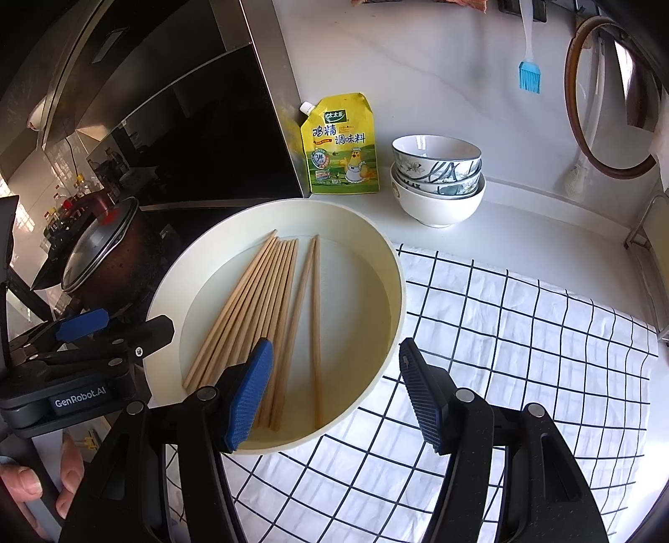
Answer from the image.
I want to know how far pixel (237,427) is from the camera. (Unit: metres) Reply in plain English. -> From where the picture was taken, pixel (237,427) is about 0.067 metres away.
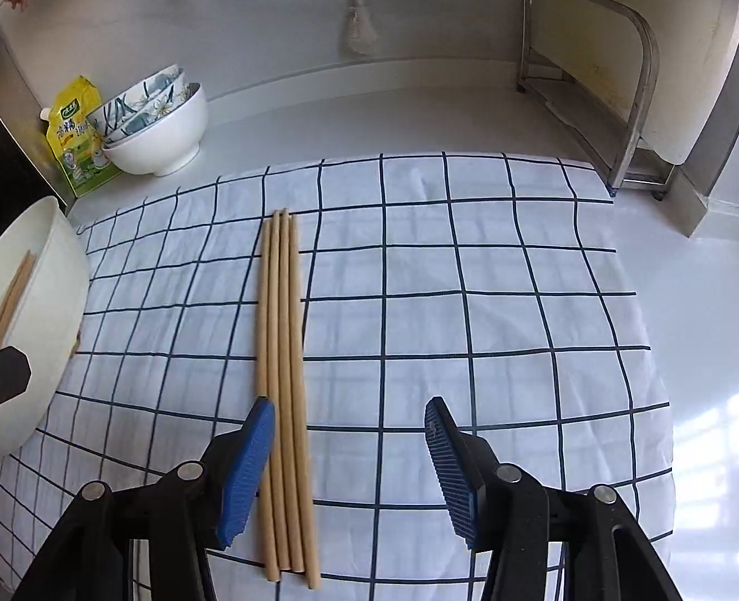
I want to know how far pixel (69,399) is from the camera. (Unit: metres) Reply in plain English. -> From where the picture was taken, pixel (69,399) is about 0.188 metres away.
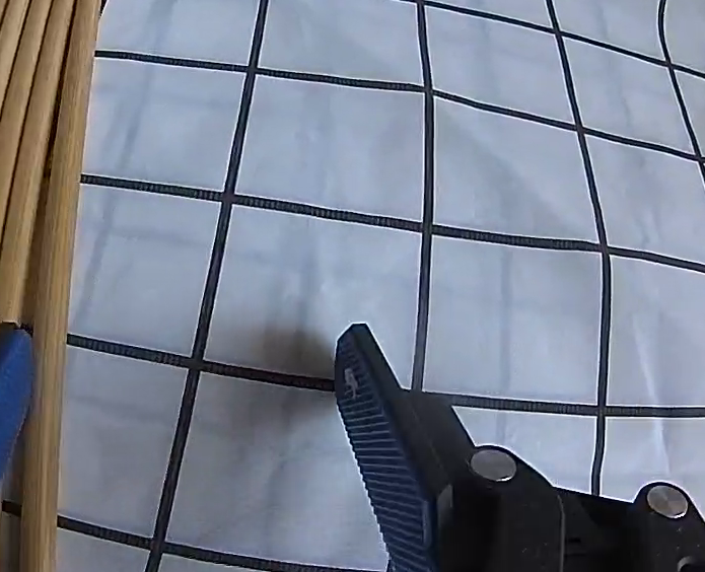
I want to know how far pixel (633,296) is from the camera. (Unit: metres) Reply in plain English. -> From where the picture was taken, pixel (633,296) is about 0.151 metres away.
